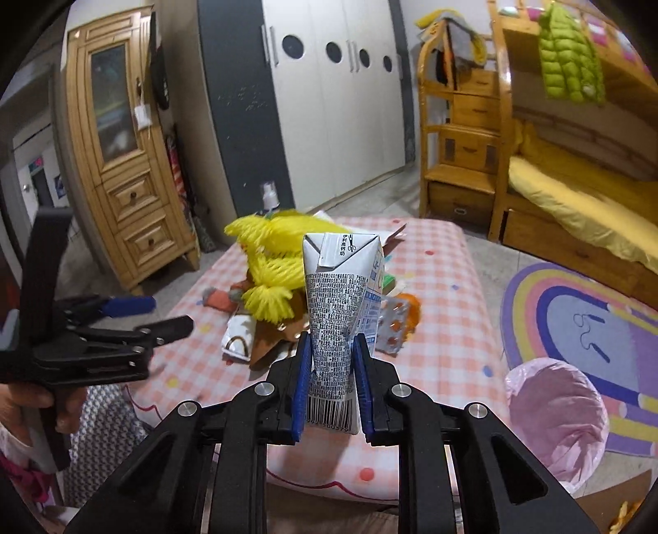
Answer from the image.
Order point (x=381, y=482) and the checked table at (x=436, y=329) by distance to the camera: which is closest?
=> point (x=381, y=482)
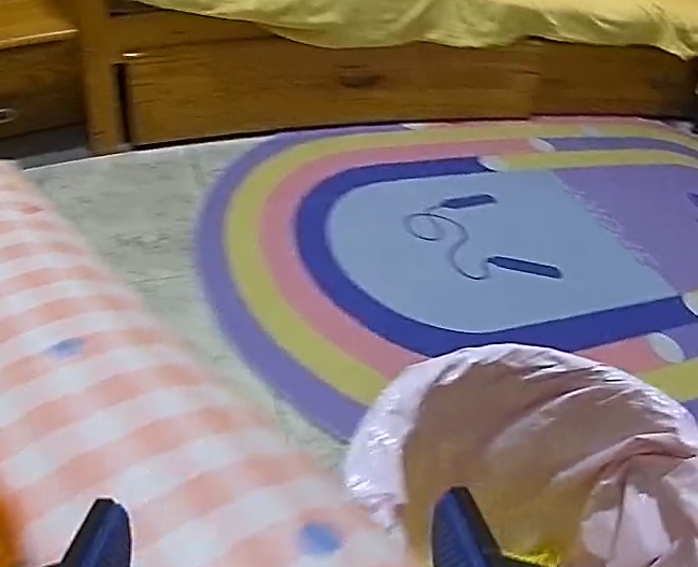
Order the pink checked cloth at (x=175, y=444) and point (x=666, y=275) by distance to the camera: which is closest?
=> pink checked cloth at (x=175, y=444)
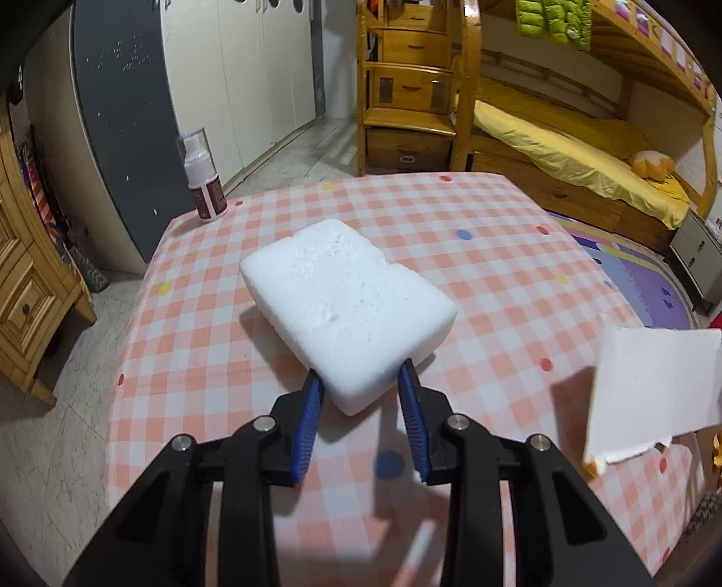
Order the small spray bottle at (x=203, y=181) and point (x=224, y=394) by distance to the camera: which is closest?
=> point (x=224, y=394)
